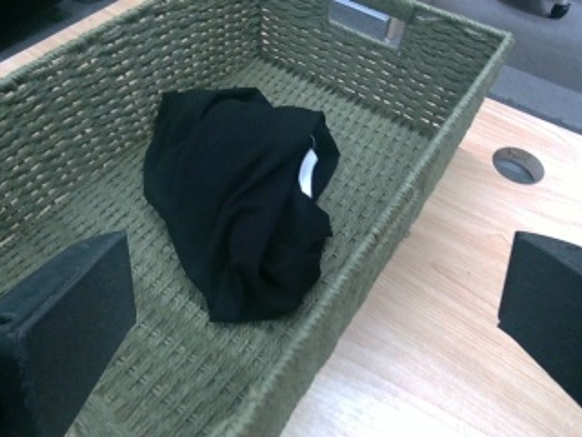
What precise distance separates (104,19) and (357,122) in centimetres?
36.5

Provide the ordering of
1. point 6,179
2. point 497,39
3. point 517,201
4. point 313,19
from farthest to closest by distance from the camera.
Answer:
point 313,19
point 517,201
point 497,39
point 6,179

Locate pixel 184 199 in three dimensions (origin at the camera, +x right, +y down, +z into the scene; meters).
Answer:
(-0.077, -0.014, 0.284)

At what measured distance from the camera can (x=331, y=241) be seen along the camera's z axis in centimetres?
33.0

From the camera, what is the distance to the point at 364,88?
42.3 centimetres

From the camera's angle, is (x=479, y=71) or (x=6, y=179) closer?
(x=6, y=179)

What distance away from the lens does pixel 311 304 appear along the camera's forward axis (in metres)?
0.296

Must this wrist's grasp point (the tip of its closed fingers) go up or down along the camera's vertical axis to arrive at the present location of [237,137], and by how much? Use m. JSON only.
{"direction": "up", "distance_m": 0.069}

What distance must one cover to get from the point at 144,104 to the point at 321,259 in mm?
215

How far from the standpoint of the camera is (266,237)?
0.874 ft

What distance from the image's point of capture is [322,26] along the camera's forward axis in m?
0.404

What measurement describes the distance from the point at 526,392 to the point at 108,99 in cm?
38.6

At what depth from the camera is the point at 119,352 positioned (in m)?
0.269

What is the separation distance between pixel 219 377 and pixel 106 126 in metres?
0.230

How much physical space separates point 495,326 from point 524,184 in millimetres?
159

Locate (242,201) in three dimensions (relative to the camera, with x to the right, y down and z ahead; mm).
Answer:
(-34, -12, 280)

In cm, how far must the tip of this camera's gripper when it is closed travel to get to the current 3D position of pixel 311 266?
18.1

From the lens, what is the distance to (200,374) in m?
0.265

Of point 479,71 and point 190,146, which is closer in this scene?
point 190,146

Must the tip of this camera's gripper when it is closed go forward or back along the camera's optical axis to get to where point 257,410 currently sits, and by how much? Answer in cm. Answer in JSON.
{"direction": "forward", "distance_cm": 3.8}

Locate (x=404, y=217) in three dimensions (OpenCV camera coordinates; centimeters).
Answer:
(7.5, -0.1, 26.2)

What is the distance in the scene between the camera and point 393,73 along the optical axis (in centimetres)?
39.3

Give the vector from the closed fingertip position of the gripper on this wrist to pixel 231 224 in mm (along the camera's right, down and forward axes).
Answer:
(-47, -2, 161)

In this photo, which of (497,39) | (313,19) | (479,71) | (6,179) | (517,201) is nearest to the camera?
(6,179)

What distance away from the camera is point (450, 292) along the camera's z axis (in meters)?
0.314

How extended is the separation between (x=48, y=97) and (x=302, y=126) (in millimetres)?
190
